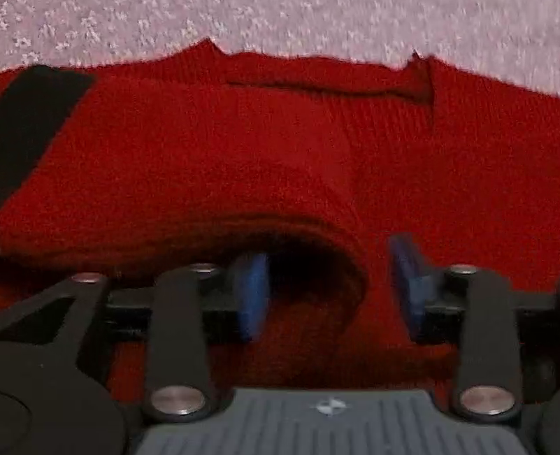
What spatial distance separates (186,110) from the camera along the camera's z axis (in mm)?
202

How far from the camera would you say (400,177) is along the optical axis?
0.250 meters

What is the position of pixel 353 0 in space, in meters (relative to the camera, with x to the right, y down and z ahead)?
(0.059, -0.184, 0.396)

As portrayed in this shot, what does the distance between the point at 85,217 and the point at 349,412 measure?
0.114 m

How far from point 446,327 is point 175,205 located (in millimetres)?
83

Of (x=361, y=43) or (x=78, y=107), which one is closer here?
(x=78, y=107)

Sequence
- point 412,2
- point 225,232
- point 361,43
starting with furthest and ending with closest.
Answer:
point 412,2 > point 361,43 > point 225,232

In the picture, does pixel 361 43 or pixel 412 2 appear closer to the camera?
pixel 361 43

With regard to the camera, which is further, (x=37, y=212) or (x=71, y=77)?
(x=71, y=77)

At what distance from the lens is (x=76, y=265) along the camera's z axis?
147 mm

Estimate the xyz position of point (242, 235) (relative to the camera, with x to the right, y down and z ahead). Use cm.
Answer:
(-1.0, 0.2, 14.3)

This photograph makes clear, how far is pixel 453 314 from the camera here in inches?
3.98

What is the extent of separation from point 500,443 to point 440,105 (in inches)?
10.55

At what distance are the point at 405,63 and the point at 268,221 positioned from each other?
23.6 cm

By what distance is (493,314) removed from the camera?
8.6cm

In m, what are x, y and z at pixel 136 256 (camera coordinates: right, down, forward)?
(-0.041, 0.009, 0.146)

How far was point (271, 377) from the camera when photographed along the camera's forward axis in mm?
143

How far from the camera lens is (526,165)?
26.0cm

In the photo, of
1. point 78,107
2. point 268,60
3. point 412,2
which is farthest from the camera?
point 412,2

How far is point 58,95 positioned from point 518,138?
0.246m

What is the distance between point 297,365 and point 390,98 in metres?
0.203

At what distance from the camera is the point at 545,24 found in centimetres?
42.4

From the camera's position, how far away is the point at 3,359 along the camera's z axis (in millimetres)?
71
